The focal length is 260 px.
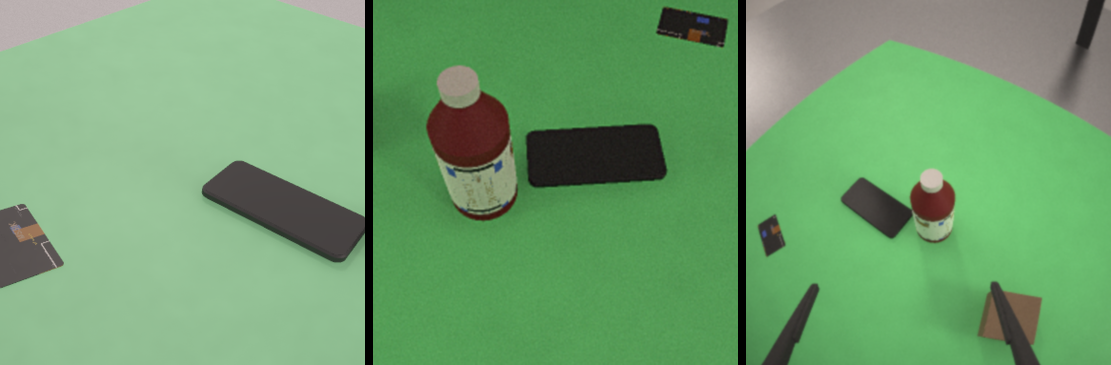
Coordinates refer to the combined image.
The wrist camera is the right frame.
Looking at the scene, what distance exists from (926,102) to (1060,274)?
0.51m

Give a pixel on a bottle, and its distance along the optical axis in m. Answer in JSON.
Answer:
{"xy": [933, 206], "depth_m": 0.366}

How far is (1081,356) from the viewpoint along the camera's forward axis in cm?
34.0

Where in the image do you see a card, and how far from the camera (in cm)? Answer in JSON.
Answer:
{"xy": [770, 235], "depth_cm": 48.6}

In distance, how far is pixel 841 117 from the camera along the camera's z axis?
0.66 m

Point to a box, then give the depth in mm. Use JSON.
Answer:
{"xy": [1022, 309], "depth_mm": 347}

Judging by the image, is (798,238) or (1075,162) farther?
(1075,162)

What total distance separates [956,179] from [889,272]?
0.23 meters

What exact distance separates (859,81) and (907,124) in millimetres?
251

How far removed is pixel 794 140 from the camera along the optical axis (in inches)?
24.67

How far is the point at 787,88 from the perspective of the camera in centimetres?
176.8

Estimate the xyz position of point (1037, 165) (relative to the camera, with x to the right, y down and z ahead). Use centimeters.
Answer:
(24.1, -3.8, 55.2)

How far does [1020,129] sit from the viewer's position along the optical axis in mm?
610

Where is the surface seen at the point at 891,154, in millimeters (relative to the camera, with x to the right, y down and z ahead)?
(-82, -62, 582)

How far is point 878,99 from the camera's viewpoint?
26.98 inches

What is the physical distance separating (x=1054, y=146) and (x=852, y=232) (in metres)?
0.49

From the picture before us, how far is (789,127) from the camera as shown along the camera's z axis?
2.151 feet

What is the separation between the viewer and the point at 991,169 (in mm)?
550

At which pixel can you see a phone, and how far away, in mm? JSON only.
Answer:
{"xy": [877, 207], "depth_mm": 505}
